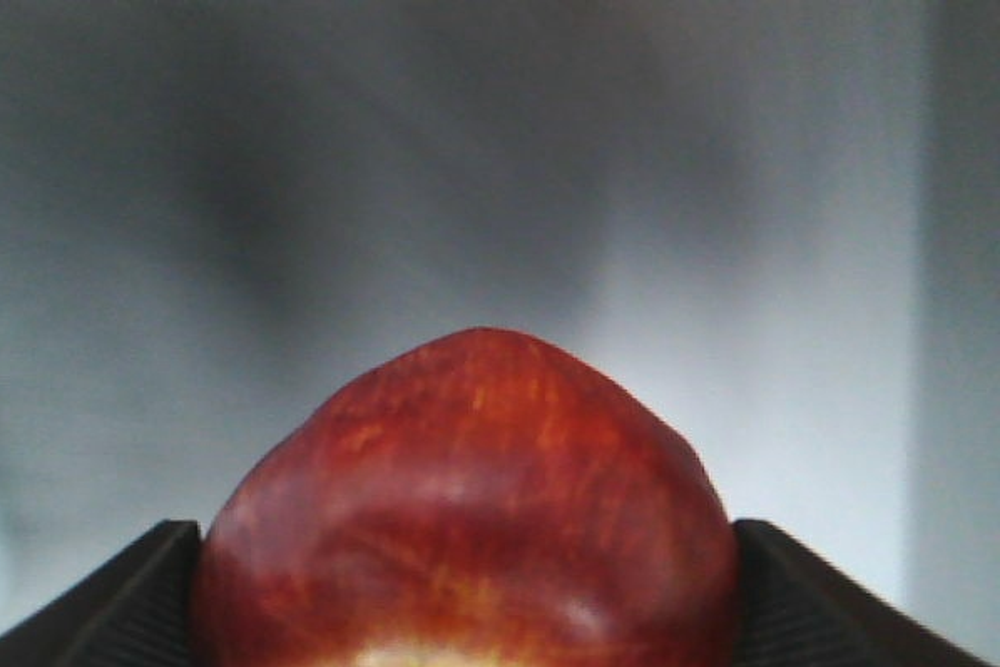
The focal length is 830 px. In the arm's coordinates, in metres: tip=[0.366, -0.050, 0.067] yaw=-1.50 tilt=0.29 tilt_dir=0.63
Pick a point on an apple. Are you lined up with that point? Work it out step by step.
Apple: at (465, 485)
Going straight down, the gripper lands at: (475, 587)
Offset right in the image ~ 0.001 m
Offset up in the image ~ 0.021 m
Image right, in the arm's axes = (cos(yaw), sin(yaw)) = (cos(-1.50), sin(-1.50)) = (0.071, -0.997)
Image up, in the arm's axes = (-sin(yaw), cos(yaw)) = (0.997, 0.071)
Move = offset right * image right + offset up * image up = 0.001 * (0.071, -0.997) + 0.021 * (0.997, 0.071) = (0.021, 0.000) m
Goal = tip + move = (0.366, -0.050) + (0.021, 0.000) = (0.387, -0.050) m
Length of the move = sqrt(0.021**2 + 0.000**2) = 0.021 m
Lined up (within 0.02 m)? 0.021 >= 0.02, so no
